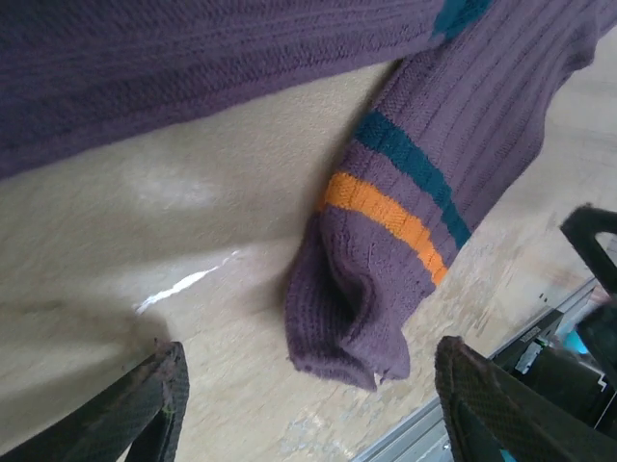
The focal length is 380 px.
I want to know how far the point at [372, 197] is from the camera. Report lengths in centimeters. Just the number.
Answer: 11.5
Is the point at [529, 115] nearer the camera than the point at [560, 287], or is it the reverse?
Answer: point at [529, 115]
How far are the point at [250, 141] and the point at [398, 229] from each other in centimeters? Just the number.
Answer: 6.4
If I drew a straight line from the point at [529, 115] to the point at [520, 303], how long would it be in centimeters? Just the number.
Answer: 21.9
